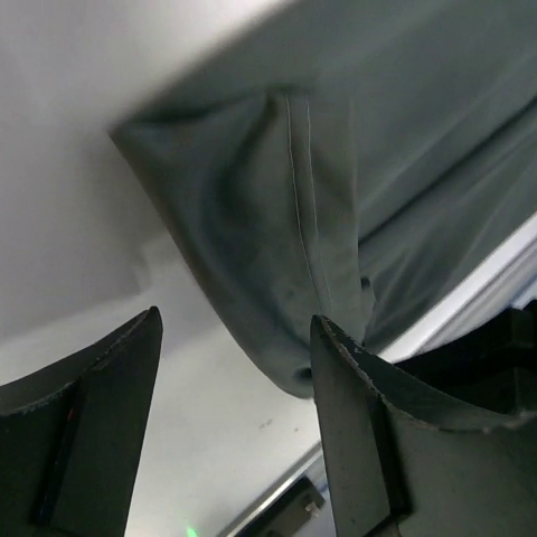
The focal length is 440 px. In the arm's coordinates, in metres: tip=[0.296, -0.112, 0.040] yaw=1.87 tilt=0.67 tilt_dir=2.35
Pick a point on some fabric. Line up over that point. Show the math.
Fabric: at (347, 159)
Where the gripper would land: (193, 281)
Error right in the image ~ 0.070 m
Error up in the image ~ 0.037 m
Image right, in the arm's axes = (cos(yaw), sin(yaw)) = (cos(1.87), sin(1.87)) = (-0.295, 0.956)
Image up, in the arm's axes = (-sin(yaw), cos(yaw)) = (-0.956, -0.295)
Move = error right * image right + error up * image up = 0.070 * (-0.295, 0.956) + 0.037 * (-0.956, -0.295) = (-0.056, 0.056) m
New position = tip + move = (0.296, -0.112) + (-0.056, 0.056) = (0.240, -0.056) m
Length of the move = sqrt((-0.056)**2 + 0.056**2) = 0.079 m
Lined up already (within 0.02 m)? 0.079 >= 0.02, so no
